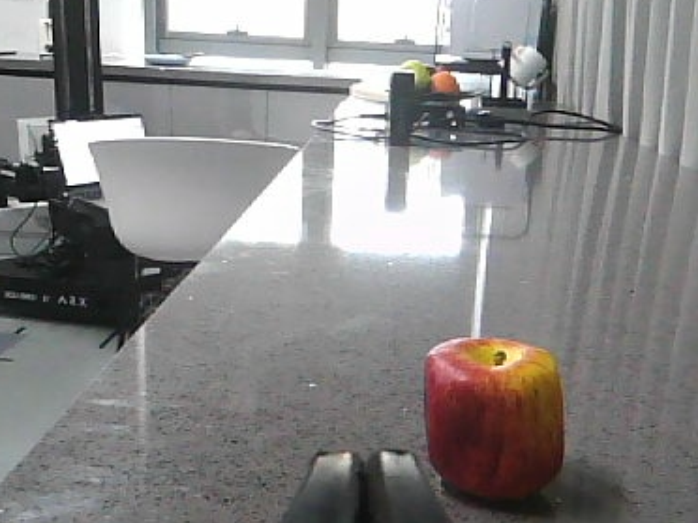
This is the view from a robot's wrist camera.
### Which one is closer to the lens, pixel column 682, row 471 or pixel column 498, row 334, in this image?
Pixel column 682, row 471

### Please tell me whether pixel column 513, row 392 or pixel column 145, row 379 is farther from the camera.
Pixel column 145, row 379

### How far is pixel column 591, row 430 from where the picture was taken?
50.6 centimeters

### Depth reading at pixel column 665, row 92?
166.5 centimeters

